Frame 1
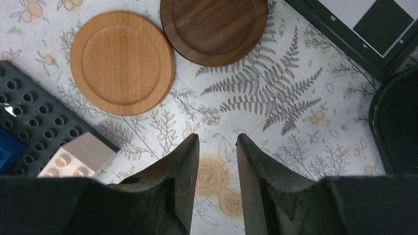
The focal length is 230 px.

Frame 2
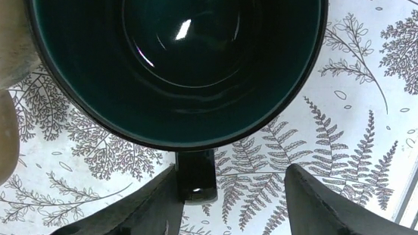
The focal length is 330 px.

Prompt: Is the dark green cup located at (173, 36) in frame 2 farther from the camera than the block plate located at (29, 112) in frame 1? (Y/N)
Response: N

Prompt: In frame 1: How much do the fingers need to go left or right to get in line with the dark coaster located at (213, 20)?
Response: left by 4mm

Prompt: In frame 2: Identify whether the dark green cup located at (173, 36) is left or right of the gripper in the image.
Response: left

